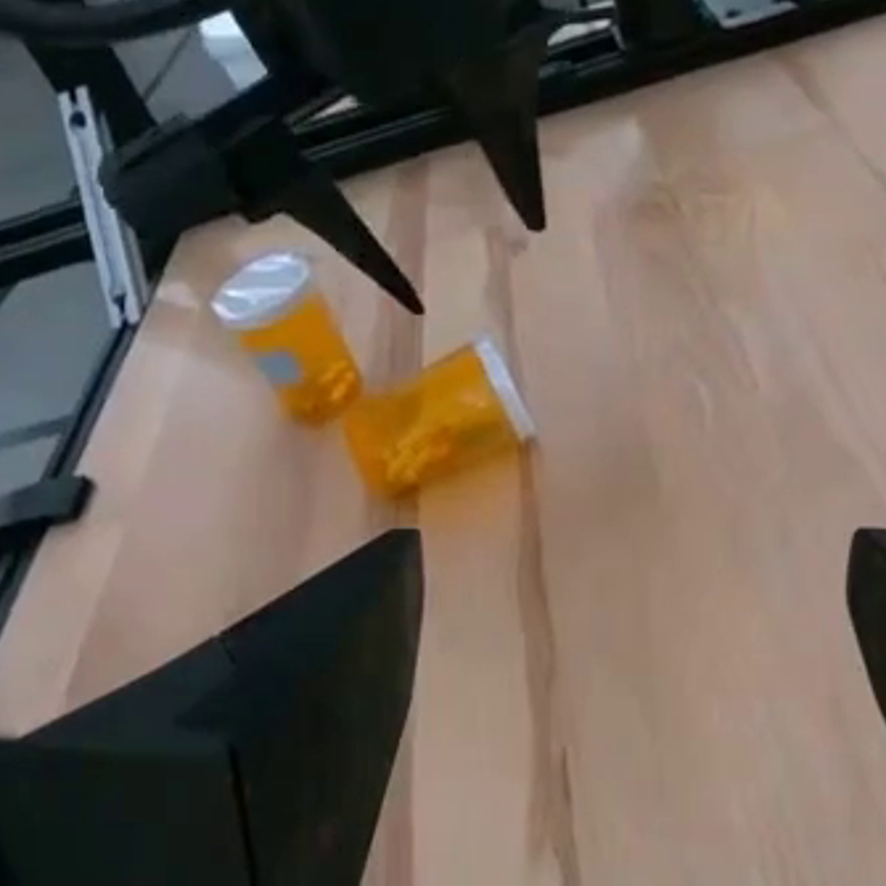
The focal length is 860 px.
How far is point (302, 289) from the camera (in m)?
0.365
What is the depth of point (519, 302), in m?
0.425
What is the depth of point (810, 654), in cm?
25.1
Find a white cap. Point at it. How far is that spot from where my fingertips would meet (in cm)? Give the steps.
Where the fingertips would meet: at (635, 559), depth ≈ 10.9 cm
White cap: at (268, 286), depth ≈ 36.7 cm
Forward = object depth - fingertip depth = 36.7 - 10.9 = 25.8 cm
Right of the fingertips ≈ -13.2 cm
Down from the fingertips ≈ -7.3 cm
Straight-line distance = √(forward² + right² + down²) = √(25.8² + (-13.2)² + (-7.3)²) = 29.9 cm
